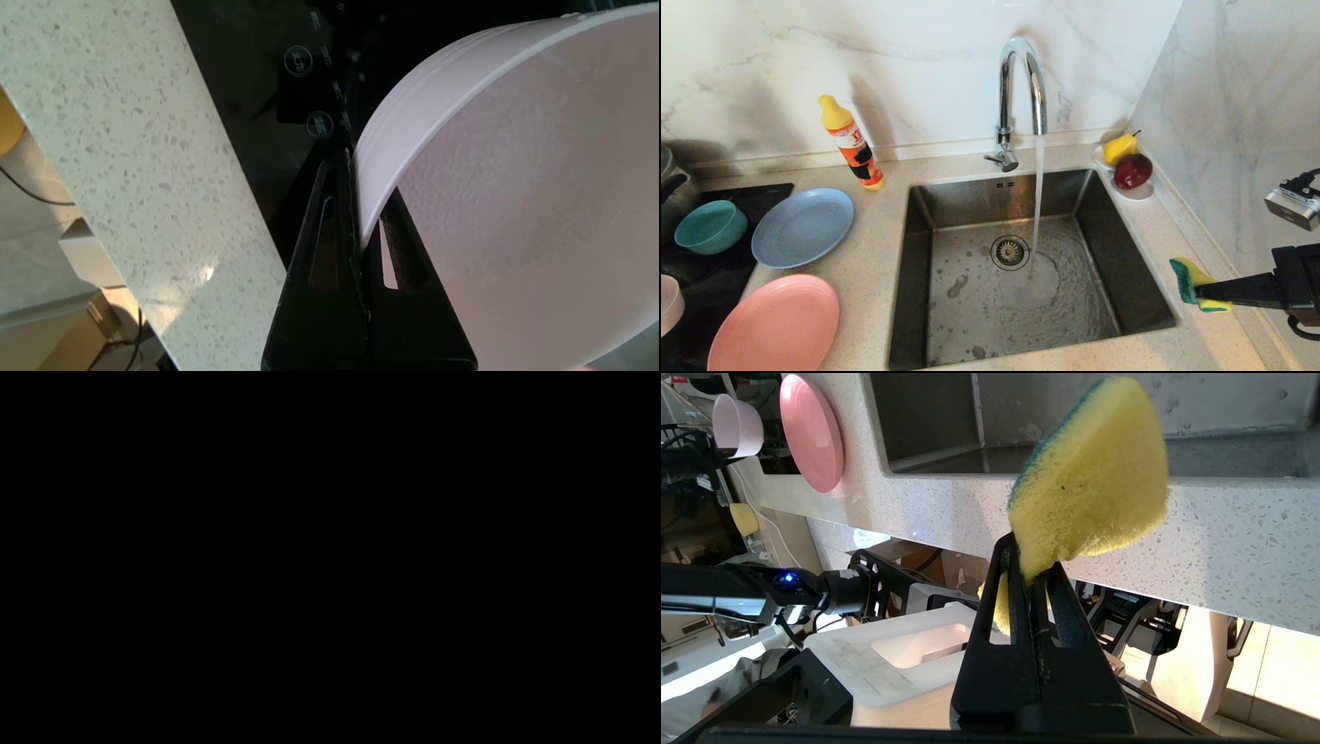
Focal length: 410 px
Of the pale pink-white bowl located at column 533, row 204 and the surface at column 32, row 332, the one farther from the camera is the surface at column 32, row 332.
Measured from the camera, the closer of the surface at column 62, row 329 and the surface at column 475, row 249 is the surface at column 475, row 249.
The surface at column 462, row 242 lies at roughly 18.5cm from the camera.
